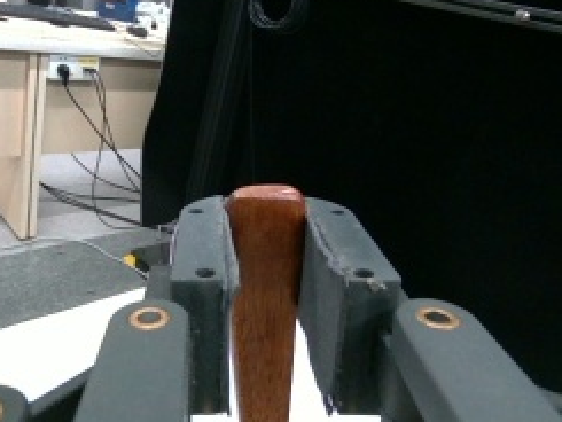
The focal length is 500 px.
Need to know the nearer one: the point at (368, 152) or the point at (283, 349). It's the point at (283, 349).
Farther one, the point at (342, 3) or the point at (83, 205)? The point at (83, 205), I'd say.
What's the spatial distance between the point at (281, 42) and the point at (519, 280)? That's roughly 86 cm.
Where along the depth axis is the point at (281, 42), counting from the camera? The camera is 142 cm from the point at (281, 42).
